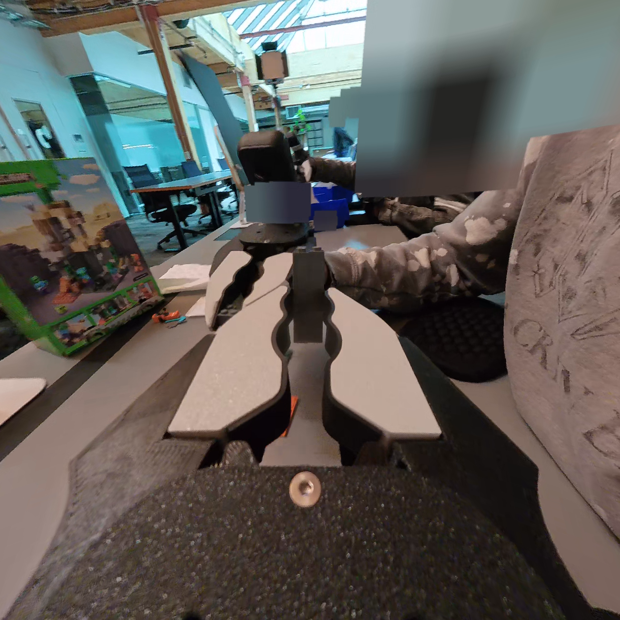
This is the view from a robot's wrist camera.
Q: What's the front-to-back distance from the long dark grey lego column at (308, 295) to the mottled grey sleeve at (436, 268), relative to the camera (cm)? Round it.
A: My estimate is 25 centimeters.
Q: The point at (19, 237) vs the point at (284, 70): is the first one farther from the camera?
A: No
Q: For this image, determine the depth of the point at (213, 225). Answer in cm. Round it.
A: Approximately 433 centimeters.
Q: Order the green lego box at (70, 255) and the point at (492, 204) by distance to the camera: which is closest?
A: The point at (492, 204), it seems.
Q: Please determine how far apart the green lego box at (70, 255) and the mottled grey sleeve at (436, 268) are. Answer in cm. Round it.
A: Roughly 56 centimeters in a straight line.
